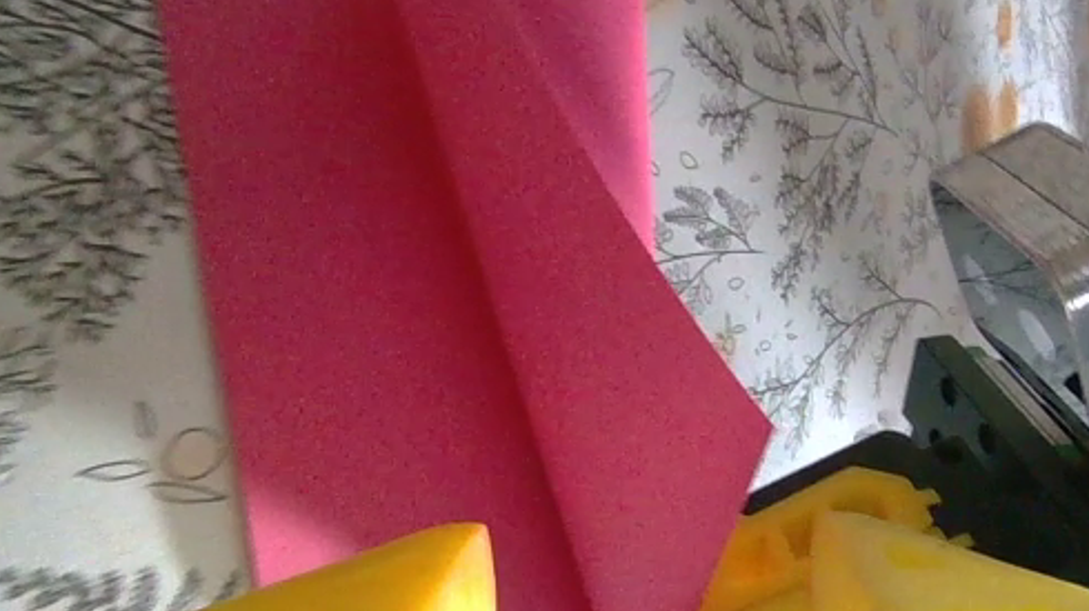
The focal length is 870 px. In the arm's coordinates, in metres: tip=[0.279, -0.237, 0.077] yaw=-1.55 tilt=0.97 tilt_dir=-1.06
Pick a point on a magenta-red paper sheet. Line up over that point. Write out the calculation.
Magenta-red paper sheet: pixel (361, 267)
Where the gripper would land: (341, 464)
Error right in the picture ≈ 0.004 m
Error up in the picture ≈ 0.030 m
Picture right, in the arm's axes = (cos(yaw), sin(yaw)) = (cos(-1.55), sin(-1.55)) = (0.021, -1.000)
Picture up, in the arm's axes = (-sin(yaw), cos(yaw)) = (1.000, 0.021)
Move = error right · picture right + error up · picture up = 0.004 · (0.021, -1.000) + 0.030 · (1.000, 0.021) = (0.030, -0.003) m
Goal = tip + move = (0.279, -0.237) + (0.030, -0.003) = (0.309, -0.240) m
Distance to move = √(0.030² + (-0.003)²) = 0.030 m
Already lined up (within 0.02 m)? 0.030 ≥ 0.02, so no
